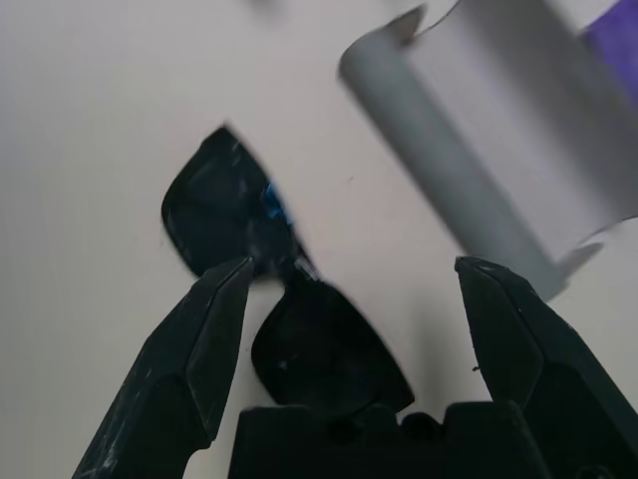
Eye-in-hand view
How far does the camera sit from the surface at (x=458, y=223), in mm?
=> about 192 mm
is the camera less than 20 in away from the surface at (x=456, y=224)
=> yes
